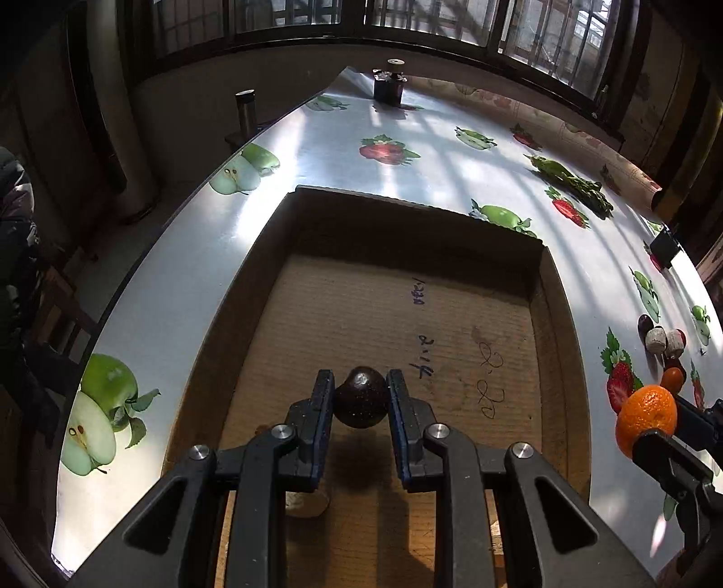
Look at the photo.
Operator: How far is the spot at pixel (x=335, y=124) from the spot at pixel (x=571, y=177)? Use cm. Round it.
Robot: Approximately 39 centimeters.
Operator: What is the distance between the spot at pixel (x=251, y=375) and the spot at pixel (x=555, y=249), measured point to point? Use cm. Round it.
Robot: Approximately 30 centimeters.
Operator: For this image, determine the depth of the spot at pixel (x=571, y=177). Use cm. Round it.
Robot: Approximately 32 centimeters.
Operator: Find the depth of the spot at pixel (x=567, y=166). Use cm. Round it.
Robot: Approximately 41 centimeters.
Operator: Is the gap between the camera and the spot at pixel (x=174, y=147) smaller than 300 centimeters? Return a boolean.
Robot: True
